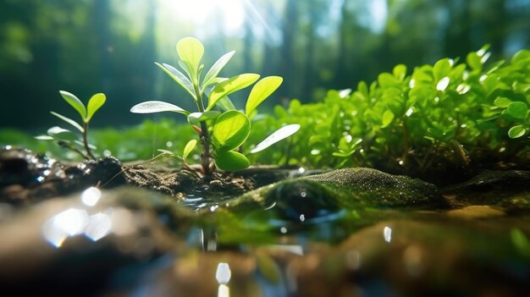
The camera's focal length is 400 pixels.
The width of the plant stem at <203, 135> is 0.4 centimetres.
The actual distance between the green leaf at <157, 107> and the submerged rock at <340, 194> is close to 9.7 centimetres.
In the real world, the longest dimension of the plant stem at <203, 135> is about 5.1 centimetres.
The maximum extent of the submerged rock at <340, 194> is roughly 9.2 centimetres.
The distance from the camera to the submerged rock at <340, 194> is 17.4 centimetres.
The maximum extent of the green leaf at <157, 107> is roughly 2.8 centimetres.
